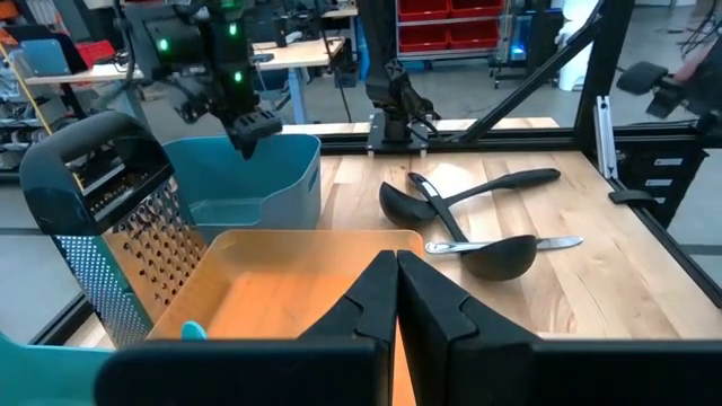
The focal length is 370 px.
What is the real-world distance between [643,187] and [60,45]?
9.213 ft

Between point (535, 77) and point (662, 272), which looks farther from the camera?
point (535, 77)

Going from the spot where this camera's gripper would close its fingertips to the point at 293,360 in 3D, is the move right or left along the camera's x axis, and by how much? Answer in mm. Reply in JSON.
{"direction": "left", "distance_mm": 17}

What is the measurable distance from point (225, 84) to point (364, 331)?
0.46 m

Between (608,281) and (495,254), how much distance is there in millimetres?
157

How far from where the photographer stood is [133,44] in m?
0.40

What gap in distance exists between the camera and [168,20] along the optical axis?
1.303 feet

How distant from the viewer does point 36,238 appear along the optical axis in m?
2.12

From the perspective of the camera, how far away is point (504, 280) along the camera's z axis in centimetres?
42.0

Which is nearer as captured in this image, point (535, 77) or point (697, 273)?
point (697, 273)

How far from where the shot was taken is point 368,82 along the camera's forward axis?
676 mm

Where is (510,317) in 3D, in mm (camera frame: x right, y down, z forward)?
(162, 123, 403)

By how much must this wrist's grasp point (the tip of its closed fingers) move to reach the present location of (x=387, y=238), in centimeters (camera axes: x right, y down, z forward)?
(1.8, 1.9, 33.3)

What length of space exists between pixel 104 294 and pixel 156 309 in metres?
0.05

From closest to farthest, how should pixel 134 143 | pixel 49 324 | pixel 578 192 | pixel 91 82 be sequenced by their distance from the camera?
pixel 134 143
pixel 49 324
pixel 578 192
pixel 91 82

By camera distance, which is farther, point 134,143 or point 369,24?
point 369,24

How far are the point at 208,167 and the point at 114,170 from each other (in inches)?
11.92

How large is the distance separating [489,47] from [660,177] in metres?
3.95

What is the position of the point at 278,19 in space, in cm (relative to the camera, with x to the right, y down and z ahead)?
(-57.4, -124.8, 242.6)

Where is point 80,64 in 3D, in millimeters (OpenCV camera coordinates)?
(-1728, -865, 2204)

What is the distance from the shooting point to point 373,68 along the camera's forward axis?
657 mm

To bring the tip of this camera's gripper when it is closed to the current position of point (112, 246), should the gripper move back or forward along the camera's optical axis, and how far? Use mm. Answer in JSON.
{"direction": "forward", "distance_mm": 195}

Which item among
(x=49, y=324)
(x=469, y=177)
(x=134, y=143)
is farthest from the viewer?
(x=469, y=177)

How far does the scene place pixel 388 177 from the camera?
2.253 ft

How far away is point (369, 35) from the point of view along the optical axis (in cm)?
62.1

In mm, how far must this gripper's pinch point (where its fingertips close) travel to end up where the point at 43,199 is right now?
308

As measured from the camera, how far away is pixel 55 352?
0.33 metres
